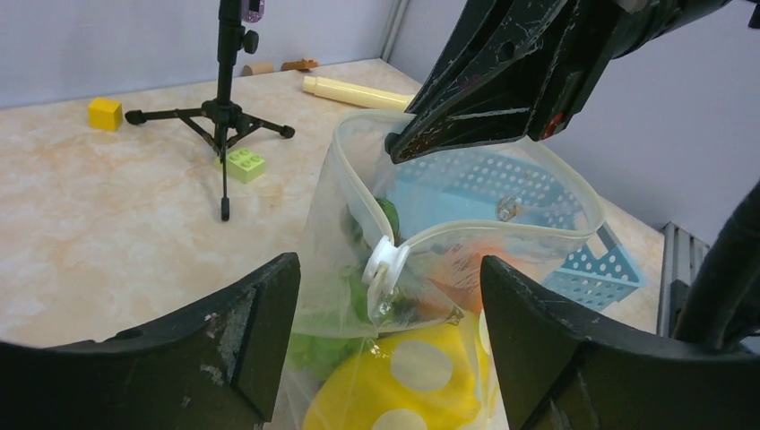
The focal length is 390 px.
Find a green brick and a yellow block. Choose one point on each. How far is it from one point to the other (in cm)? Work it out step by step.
Green brick: at (246, 165), depth ≈ 43.8 cm
Yellow block: at (104, 109), depth ≈ 42.5 cm
Difference in the image plane ≈ 16.6 cm
Depth difference = 43.8 - 42.5 = 1.3 cm
Straight-line distance = √(difference in the image plane² + depth difference²) = √(16.6² + 1.3²) = 16.7 cm
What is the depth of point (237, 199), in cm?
42.6
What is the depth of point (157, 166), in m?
0.423
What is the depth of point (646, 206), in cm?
77.4
